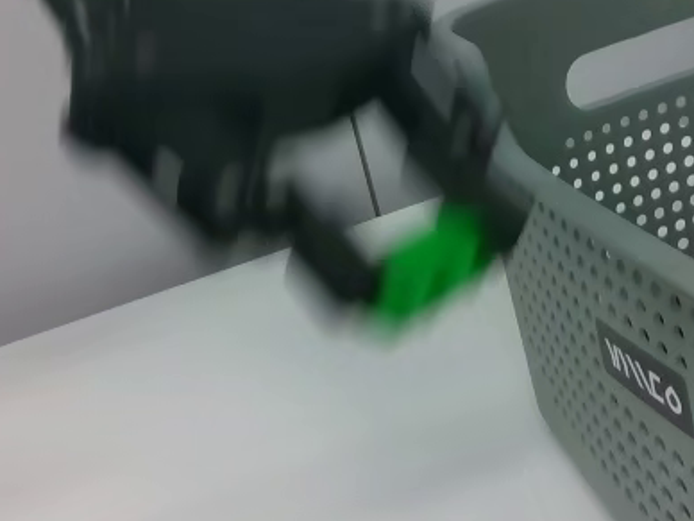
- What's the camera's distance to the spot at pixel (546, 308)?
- About 0.417 m
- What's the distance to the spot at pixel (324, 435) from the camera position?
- About 0.545 m
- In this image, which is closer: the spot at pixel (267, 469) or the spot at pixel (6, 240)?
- The spot at pixel (267, 469)
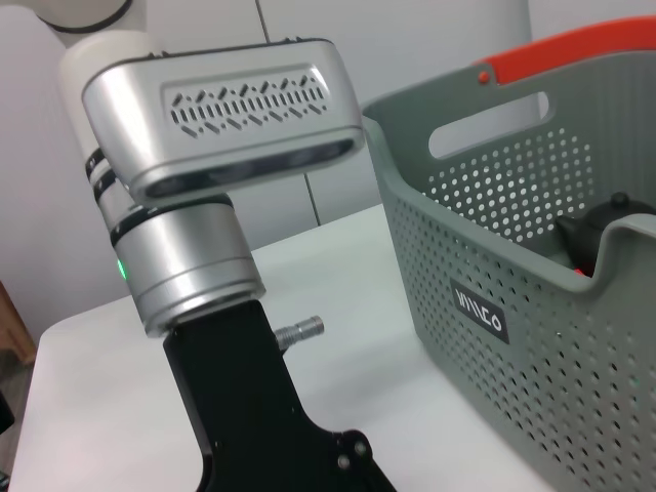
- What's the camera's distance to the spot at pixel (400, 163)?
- About 0.483 m
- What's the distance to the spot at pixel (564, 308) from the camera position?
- About 0.263 m
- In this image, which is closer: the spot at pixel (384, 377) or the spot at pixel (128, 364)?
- The spot at pixel (384, 377)
